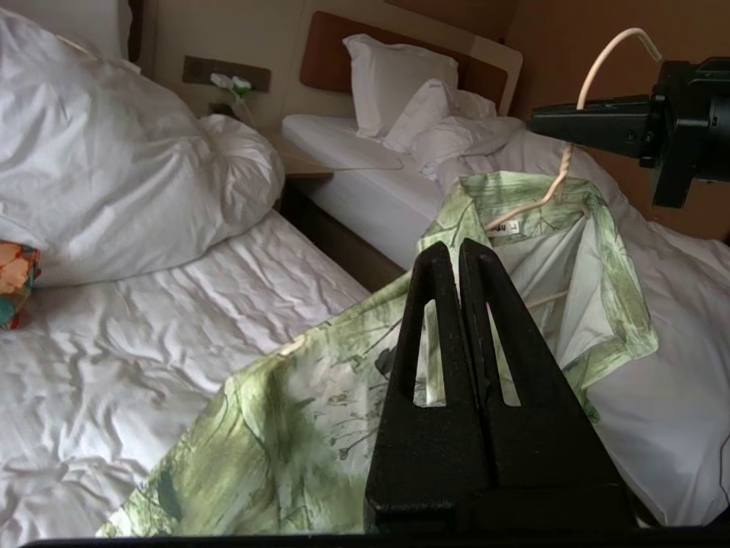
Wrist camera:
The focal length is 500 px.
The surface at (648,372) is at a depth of 45.2 in.
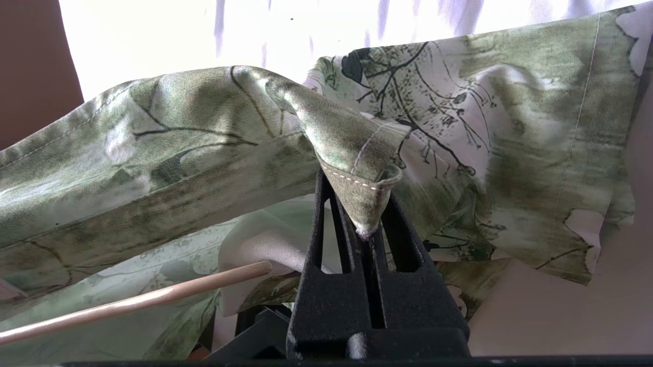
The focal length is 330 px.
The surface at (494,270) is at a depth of 9.7 in.
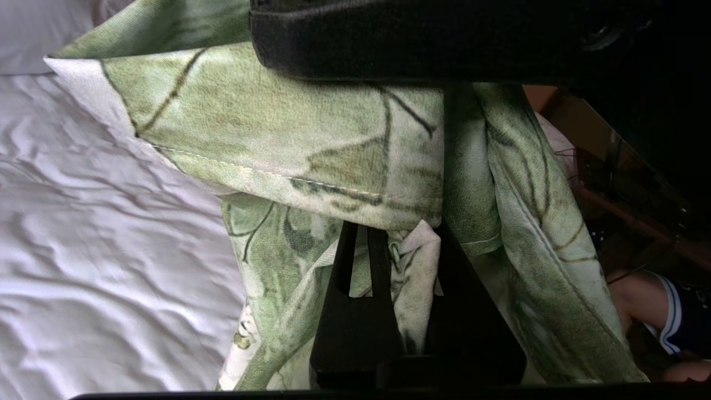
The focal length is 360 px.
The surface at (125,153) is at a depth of 22.9 in.
